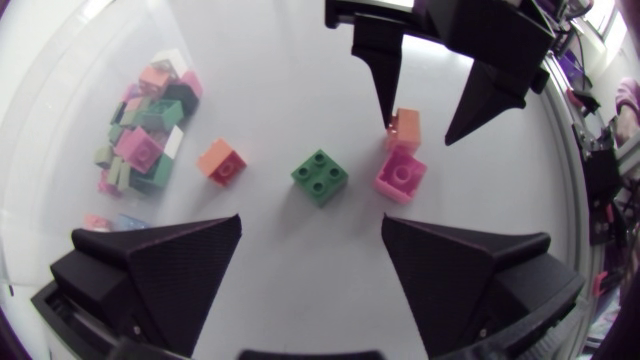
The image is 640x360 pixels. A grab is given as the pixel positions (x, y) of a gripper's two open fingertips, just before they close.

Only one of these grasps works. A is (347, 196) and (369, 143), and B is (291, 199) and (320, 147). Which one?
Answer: B

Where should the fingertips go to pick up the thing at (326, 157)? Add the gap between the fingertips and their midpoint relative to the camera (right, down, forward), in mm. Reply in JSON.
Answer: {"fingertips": [[295, 204], [344, 159]], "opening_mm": 54, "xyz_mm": [8, 15, 179]}

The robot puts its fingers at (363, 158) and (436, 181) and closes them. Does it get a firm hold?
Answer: Yes

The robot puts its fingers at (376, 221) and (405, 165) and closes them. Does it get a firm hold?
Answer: No

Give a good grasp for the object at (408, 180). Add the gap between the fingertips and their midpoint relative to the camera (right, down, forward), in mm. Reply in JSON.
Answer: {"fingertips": [[371, 153], [433, 169]], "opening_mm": 55, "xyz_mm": [76, -1, 176]}

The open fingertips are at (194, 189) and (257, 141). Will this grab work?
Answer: Yes

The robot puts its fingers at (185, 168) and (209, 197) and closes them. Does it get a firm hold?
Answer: No

